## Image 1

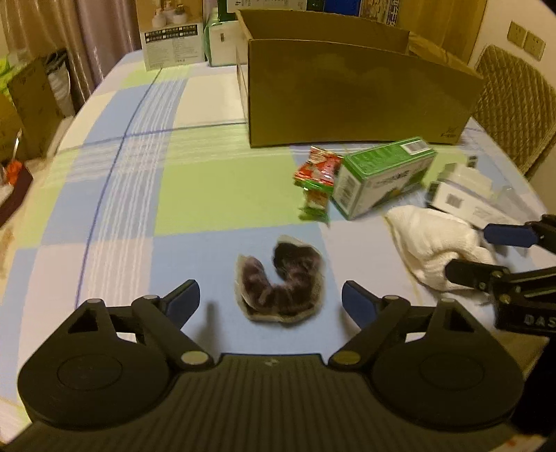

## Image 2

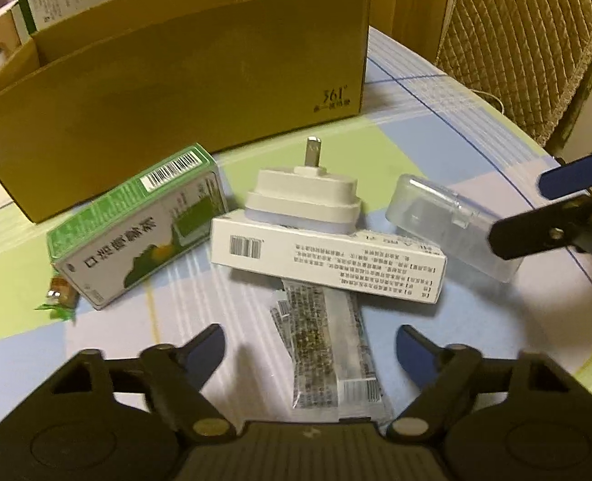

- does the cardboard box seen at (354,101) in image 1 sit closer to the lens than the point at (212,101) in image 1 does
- yes
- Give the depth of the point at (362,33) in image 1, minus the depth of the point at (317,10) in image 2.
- 6 in
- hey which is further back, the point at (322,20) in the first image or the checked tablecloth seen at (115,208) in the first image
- the point at (322,20) in the first image
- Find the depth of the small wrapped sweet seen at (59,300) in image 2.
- 7 in
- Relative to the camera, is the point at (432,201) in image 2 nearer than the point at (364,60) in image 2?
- yes
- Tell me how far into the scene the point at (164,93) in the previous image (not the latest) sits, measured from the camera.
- 15 in
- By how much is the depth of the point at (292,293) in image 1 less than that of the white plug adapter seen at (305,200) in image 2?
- 1 in
